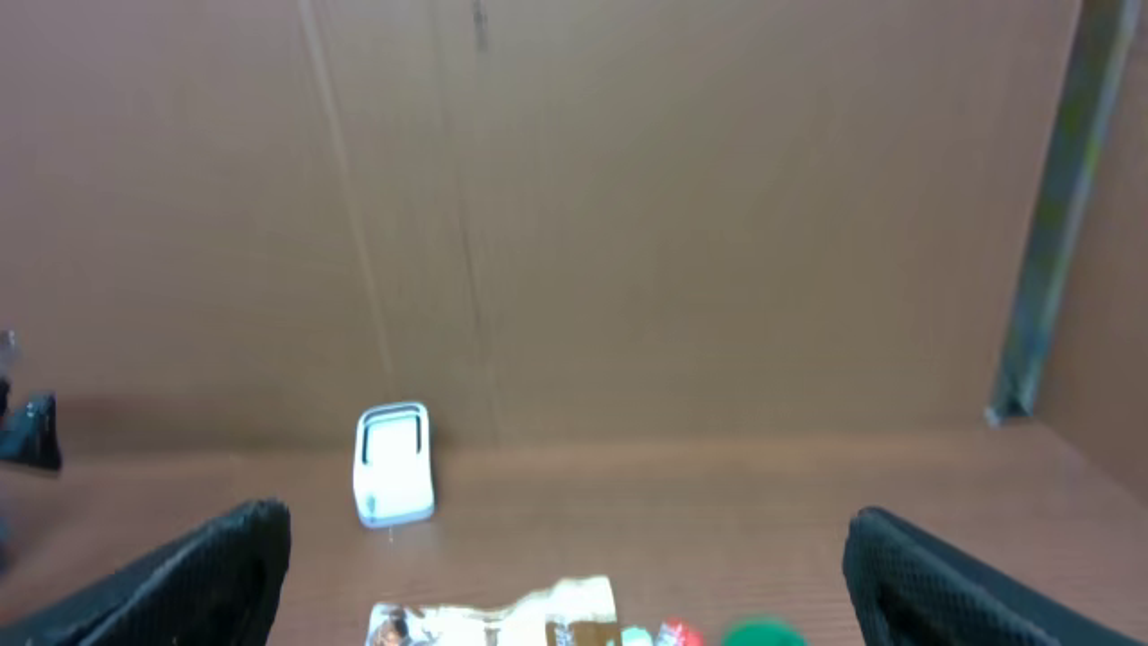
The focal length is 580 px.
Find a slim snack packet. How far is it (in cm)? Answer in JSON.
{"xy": [564, 616], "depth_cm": 51.4}
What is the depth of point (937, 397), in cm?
75.5
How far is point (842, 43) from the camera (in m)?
0.61
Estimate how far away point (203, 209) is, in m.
0.75
